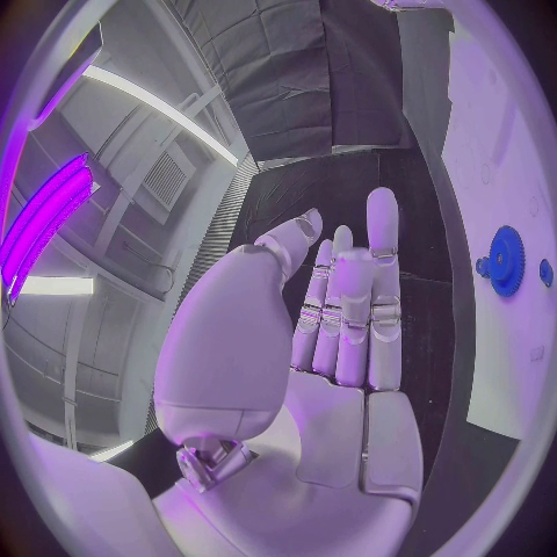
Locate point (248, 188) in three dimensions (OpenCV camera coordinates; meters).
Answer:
(-0.287, -0.647, 1.288)

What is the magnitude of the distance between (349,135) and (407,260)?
3.055 ft

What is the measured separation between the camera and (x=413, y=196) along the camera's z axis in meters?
0.708

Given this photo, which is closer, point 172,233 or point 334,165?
point 334,165

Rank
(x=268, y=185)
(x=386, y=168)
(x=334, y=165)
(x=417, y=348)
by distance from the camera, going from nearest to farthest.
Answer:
(x=417, y=348)
(x=386, y=168)
(x=334, y=165)
(x=268, y=185)

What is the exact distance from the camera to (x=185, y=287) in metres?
1.225

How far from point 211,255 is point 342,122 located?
1.360 meters

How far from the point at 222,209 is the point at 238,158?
0.764 metres

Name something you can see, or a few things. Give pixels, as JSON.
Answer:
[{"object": "gear", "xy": [506, 259]}]

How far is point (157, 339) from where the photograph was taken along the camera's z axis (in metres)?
1.172

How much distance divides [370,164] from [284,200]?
2.174 ft

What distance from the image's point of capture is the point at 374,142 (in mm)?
966

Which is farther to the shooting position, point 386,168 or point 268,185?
point 268,185

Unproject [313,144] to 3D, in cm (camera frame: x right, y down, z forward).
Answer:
(26.7, -89.1, 109.9)

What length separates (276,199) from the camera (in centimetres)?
110.6

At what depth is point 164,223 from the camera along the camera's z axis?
150.3cm

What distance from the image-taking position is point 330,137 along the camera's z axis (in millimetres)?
1025

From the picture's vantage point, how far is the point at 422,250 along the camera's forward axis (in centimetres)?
62.5
